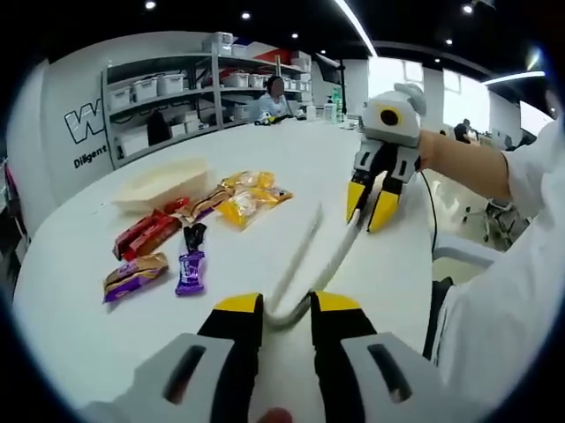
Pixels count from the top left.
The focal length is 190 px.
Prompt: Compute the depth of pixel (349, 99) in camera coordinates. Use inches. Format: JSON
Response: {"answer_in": 163.1}

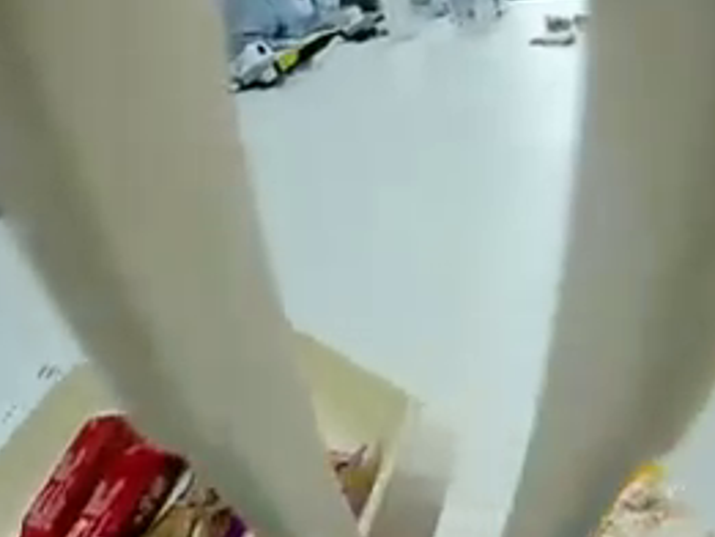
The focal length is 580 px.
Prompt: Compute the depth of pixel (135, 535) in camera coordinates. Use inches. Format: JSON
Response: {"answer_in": 7.5}

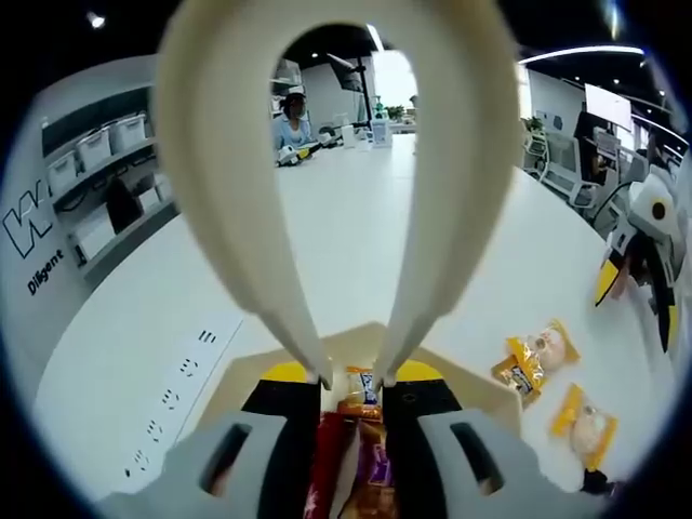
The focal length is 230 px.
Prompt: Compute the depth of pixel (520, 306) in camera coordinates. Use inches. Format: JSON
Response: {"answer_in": 6.9}

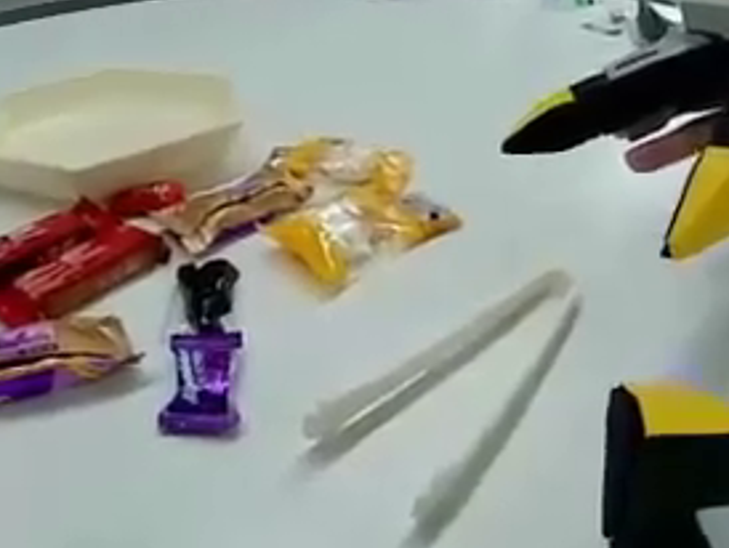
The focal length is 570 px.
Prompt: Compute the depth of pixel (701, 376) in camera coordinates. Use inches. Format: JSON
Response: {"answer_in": 8.1}

